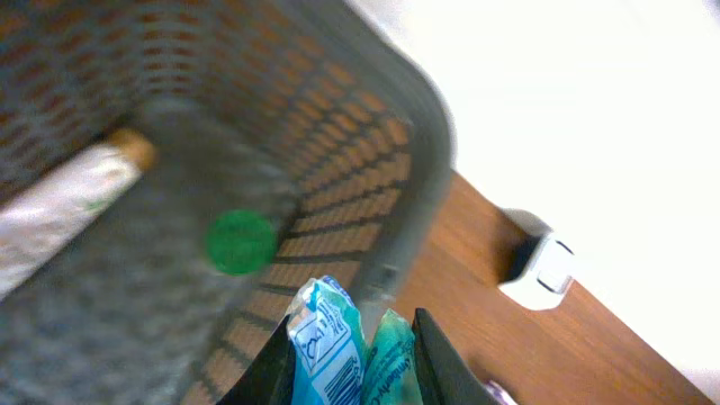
Q: Q: distance between the surface at [619, 334] and the surface at [496, 118]?
A: 62.0 centimetres
Q: How far do you reckon the surface at [249, 73] is from the surface at [43, 272]?
A: 27.9 centimetres
Q: Distance from the surface at [646, 52] to the surface at [442, 64]?
A: 23.2 centimetres
Q: From this vantage point, how far off is the surface at [249, 73]?
A: 35.9 centimetres
Q: Is the distance from the camera to the surface at [205, 59] smaller than the distance from the camera to the surface at [442, 64]?
A: yes
